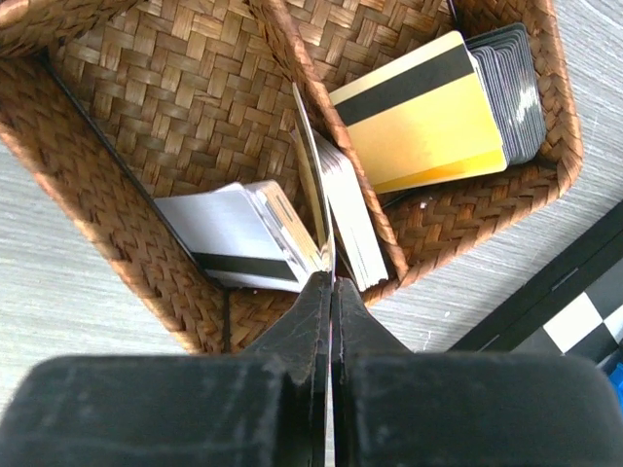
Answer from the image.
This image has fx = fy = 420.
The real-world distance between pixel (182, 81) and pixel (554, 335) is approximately 11 in.
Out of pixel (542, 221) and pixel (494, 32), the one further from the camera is pixel (542, 221).
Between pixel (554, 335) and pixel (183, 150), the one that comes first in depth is pixel (183, 150).
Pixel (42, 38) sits 7 in from the camera.
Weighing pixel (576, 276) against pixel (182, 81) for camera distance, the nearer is pixel (182, 81).
